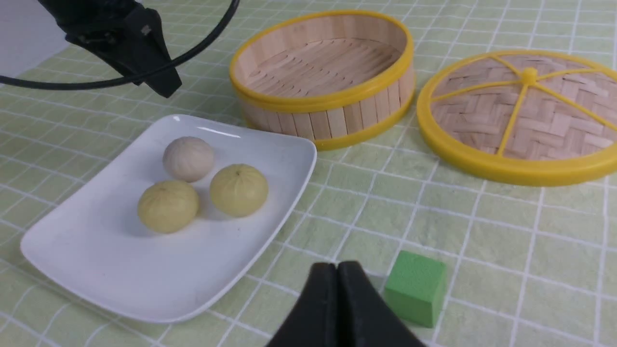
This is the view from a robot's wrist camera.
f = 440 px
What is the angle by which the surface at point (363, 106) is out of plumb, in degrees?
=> 0
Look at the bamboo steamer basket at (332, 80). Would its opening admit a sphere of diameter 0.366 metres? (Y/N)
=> N
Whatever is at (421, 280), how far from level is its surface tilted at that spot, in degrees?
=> 1
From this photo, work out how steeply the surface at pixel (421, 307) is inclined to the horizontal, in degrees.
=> 90
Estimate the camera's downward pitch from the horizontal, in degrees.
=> 40
